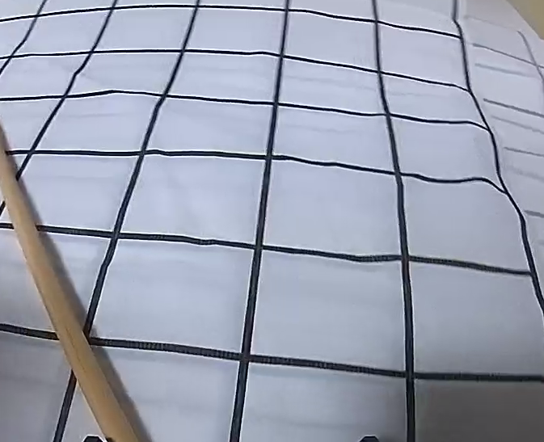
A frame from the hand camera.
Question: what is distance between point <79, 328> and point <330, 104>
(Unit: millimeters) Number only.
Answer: 138

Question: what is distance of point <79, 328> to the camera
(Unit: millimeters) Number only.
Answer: 133

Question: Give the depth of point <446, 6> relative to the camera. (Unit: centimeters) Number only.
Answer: 25.9

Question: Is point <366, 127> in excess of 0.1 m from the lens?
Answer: Yes.

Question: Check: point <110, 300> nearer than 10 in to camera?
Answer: Yes.

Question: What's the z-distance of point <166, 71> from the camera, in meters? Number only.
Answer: 0.221

